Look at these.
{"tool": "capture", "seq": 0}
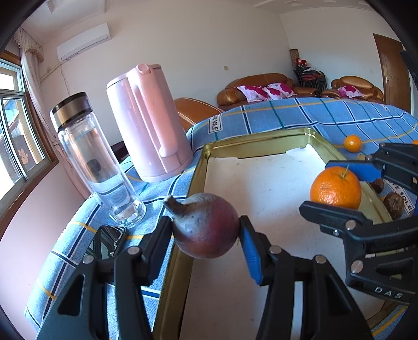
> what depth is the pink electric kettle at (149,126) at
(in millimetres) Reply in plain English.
About 238 mm from the camera.
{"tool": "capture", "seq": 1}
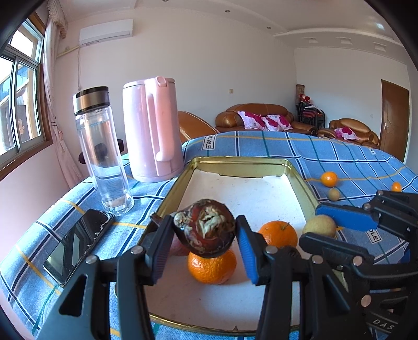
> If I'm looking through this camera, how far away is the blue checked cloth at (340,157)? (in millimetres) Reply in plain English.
It's about 344 mm away.
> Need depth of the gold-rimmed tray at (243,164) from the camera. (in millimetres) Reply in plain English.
314 mm, roughly.
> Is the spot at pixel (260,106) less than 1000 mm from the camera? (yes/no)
no
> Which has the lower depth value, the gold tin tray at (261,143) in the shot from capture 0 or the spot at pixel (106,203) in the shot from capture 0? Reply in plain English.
The spot at pixel (106,203) in the shot from capture 0 is closer.
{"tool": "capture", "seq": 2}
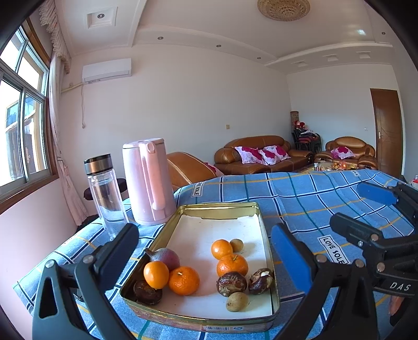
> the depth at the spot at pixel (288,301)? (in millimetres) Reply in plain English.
The camera is 149 mm from the spot at pixel (288,301).
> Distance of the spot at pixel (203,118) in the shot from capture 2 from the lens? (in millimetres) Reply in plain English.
Roughly 2696 mm from the viewpoint.
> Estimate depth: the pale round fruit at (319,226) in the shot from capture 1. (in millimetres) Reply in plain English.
Its depth is about 90 mm.
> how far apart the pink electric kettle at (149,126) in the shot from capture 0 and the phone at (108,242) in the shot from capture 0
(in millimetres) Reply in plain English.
Roughly 195 mm.
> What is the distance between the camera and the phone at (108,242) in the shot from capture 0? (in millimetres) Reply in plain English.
199 mm from the camera.
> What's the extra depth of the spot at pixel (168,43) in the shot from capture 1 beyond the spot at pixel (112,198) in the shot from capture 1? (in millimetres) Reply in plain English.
About 1514 mm further away.
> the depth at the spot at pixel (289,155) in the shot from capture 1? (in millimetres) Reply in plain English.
I'd say 371 mm.
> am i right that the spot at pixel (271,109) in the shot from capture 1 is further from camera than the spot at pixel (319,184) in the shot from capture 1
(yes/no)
yes
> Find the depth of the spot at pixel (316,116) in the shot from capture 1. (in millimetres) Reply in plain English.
About 2898 mm.
